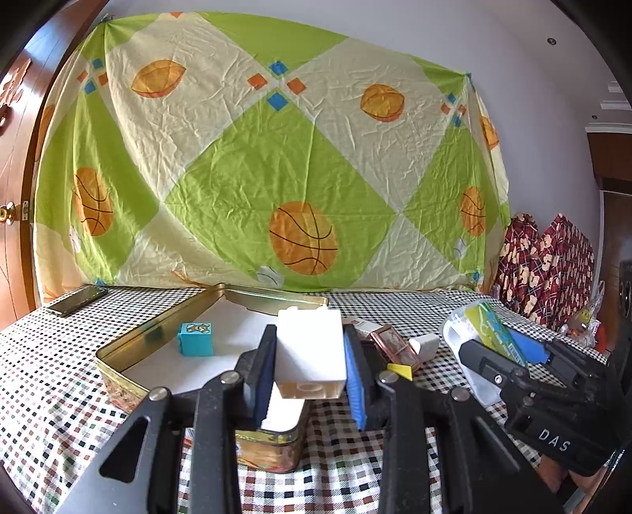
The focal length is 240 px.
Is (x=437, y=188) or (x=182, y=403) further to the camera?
(x=437, y=188)

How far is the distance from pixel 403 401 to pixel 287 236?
1.508ft

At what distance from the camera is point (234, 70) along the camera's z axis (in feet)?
1.269

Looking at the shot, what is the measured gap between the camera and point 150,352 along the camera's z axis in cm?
23.1

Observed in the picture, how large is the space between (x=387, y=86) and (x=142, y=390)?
75.3 cm

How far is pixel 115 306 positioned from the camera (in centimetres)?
35.4

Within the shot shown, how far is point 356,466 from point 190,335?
0.722ft

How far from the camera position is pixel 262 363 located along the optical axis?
8.6 cm

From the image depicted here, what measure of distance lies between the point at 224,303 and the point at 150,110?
18.04 inches

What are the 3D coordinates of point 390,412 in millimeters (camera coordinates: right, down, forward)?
(25, 44, 62)

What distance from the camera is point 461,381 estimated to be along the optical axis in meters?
0.238

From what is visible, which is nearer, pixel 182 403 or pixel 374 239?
pixel 182 403

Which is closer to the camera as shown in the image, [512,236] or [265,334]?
[265,334]

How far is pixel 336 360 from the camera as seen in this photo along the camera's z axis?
10.2cm

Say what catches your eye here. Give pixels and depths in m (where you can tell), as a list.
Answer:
- phone (77,301)
- yellow wedge (401,371)
- blue block (196,338): 0.252 m
- gold tin (118,380): 0.134 m
- white toy block (308,356): 0.102 m

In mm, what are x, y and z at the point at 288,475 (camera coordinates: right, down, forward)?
(-15, 148, 127)

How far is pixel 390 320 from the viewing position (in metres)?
0.440

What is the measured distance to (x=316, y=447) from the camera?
0.155 metres
